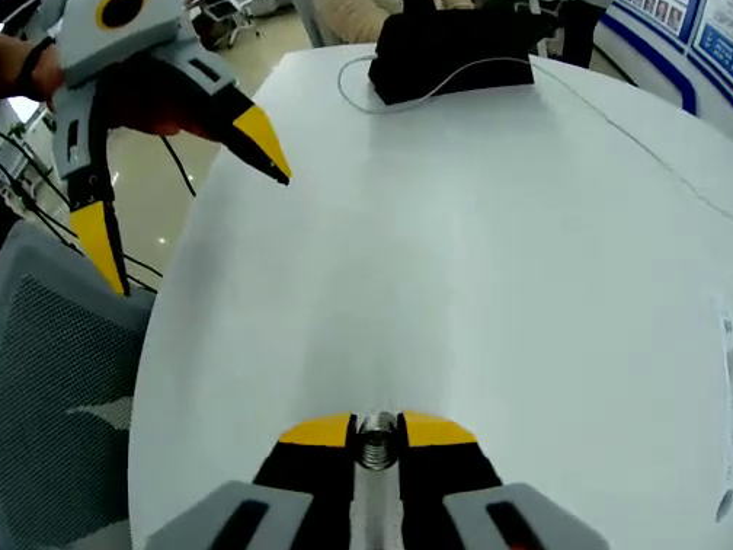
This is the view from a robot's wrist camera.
1. The spring at [373, 453] is less than 20 cm from camera, true? Yes or no?
yes
2. Is the point at [393, 525] nearer the camera than the point at [528, 223] is? Yes or no?
yes
3. depth of the point at [138, 422]
18.3 cm
4. the depth at the point at [537, 70]?
34.5 cm
5. Check whether the distance from the camera to the point at [239, 57] is below 370 cm. Yes or no?
yes
6. What depth does the camera see the point at [394, 403] at?
17.9 cm
